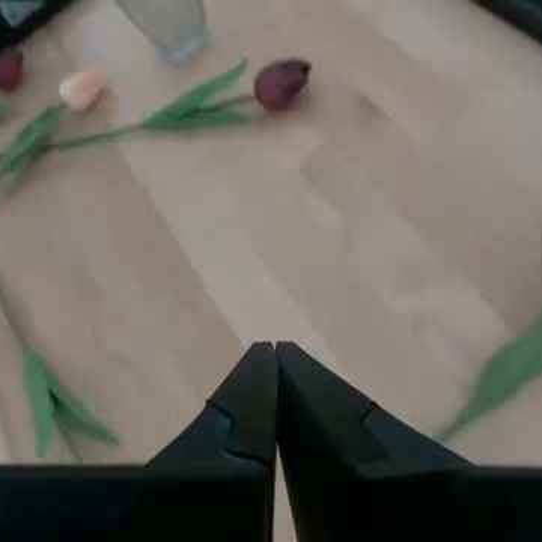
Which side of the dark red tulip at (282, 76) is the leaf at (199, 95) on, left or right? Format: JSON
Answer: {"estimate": "left"}
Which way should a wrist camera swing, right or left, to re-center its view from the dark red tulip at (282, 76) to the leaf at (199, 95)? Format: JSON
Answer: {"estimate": "left"}
